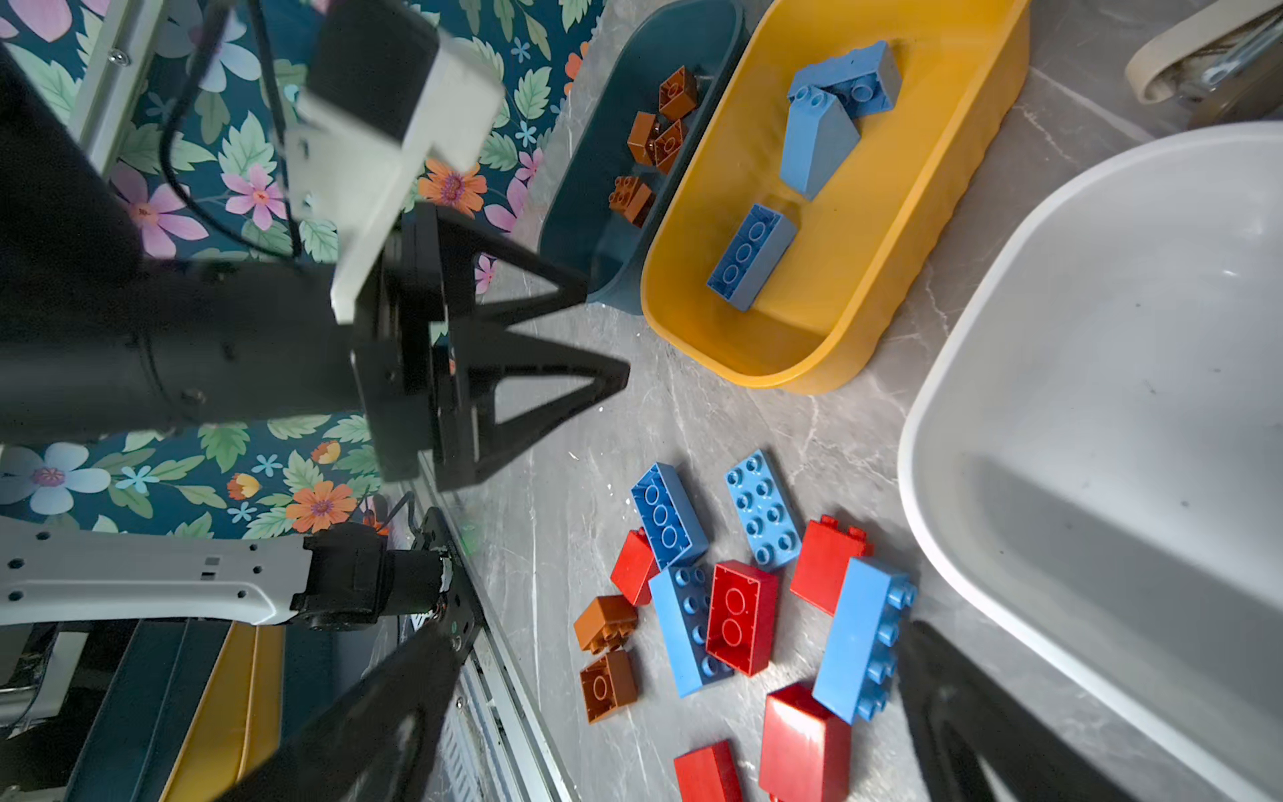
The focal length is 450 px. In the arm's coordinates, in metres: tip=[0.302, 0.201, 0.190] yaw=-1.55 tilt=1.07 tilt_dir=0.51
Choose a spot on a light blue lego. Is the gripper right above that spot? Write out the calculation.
Light blue lego: at (857, 666)
Spot straight below the gripper: (903, 627)
Error right in the image ≈ -0.014 m
Error up in the image ≈ -0.015 m
Image right, in the arm's axes = (cos(yaw), sin(yaw)) = (cos(-1.55), sin(-1.55)) = (0.021, -1.000)
Image up, in the arm's axes = (-sin(yaw), cos(yaw)) = (1.000, 0.021)
Move = error right × image right + error up × image up = -0.014 × (0.021, -1.000) + (-0.015) × (1.000, 0.021) = (-0.015, 0.014) m
Goal = tip + move = (0.302, 0.201) + (-0.015, 0.014) = (0.287, 0.215) m
Length of the move = √((-0.015)² + 0.014²) = 0.021 m
Lined up (within 0.02 m)? 0.021 ≥ 0.02, so no
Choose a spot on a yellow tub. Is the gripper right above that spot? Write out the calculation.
Yellow tub: at (750, 343)
Spot straight below the gripper: (903, 627)
Error right in the image ≈ -0.064 m
Error up in the image ≈ 0.165 m
Image right, in the arm's axes = (cos(yaw), sin(yaw)) = (cos(-1.55), sin(-1.55)) = (0.021, -1.000)
Image up, in the arm's axes = (-sin(yaw), cos(yaw)) = (1.000, 0.021)
Move = error right × image right + error up × image up = -0.064 × (0.021, -1.000) + 0.165 × (1.000, 0.021) = (0.164, 0.067) m
Goal = tip + move = (0.302, 0.201) + (0.164, 0.067) = (0.466, 0.268) m
Length of the move = √(0.164² + 0.067²) = 0.177 m
Lined up (within 0.02 m)? 0.177 ≥ 0.02, so no
